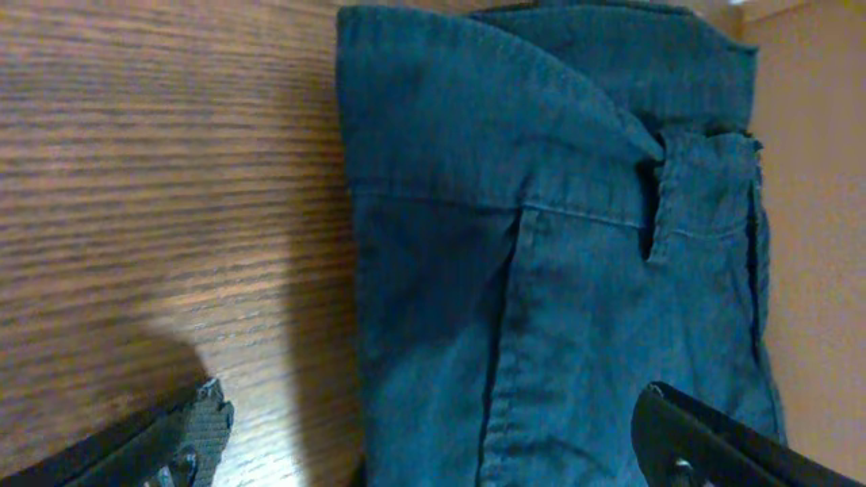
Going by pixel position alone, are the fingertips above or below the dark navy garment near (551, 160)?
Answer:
below
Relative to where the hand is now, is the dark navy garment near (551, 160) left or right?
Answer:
right
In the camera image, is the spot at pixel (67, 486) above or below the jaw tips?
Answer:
below
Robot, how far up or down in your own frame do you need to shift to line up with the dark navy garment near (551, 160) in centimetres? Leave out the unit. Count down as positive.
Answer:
-4.2
